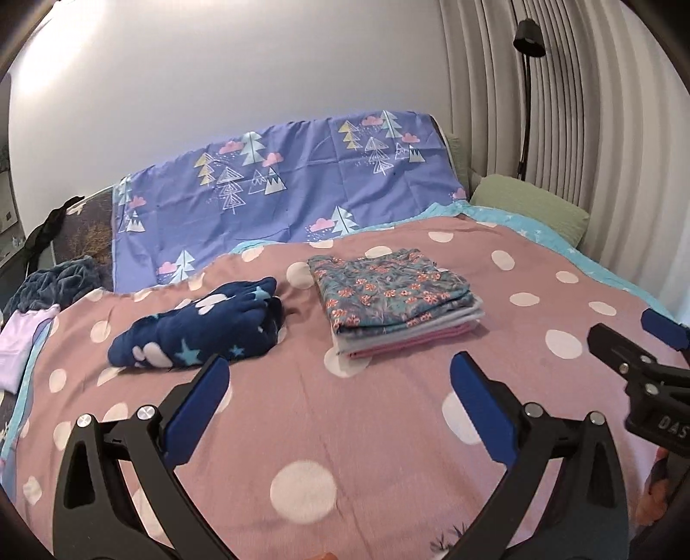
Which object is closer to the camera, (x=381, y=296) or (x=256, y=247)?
(x=381, y=296)

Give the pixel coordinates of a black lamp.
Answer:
(528, 38)

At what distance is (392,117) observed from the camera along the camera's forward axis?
3.246ft

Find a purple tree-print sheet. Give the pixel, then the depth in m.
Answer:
(280, 194), 0.914 m

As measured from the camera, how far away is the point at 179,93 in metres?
0.782

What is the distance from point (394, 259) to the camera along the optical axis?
1.723 feet

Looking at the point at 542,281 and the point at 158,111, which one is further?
the point at 158,111

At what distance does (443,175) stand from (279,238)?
0.728 metres

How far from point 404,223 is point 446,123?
92.7 cm

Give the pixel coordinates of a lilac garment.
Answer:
(21, 344)

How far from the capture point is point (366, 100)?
105.5 centimetres

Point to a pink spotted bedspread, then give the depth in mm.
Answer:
[345,430], 257 mm

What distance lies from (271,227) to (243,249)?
0.228 metres

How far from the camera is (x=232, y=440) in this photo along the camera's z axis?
25.0 centimetres

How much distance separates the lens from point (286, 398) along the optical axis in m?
0.301

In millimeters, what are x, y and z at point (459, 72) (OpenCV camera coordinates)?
(653, -1144, 1011)

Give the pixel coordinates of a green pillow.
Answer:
[525, 202]

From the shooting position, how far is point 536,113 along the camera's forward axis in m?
0.709

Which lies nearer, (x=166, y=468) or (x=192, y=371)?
(x=166, y=468)

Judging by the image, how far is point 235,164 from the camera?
34.21 inches

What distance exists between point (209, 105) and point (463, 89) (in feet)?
4.229

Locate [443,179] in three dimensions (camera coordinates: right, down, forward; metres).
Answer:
(0.428, -0.424, 1.002)
